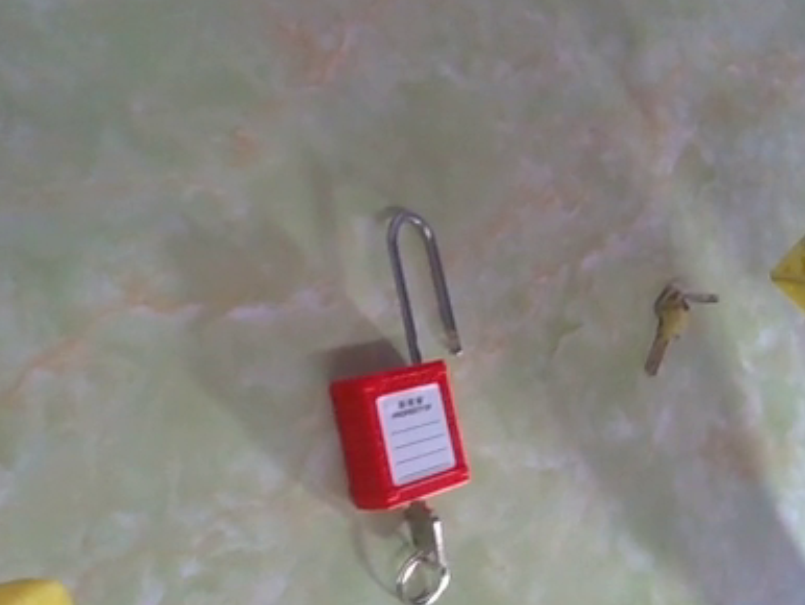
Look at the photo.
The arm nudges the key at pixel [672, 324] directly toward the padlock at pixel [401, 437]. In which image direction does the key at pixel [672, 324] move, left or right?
left
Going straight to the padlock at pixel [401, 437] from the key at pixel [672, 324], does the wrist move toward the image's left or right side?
left
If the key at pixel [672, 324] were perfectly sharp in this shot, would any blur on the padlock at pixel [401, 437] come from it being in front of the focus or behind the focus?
in front of the focus
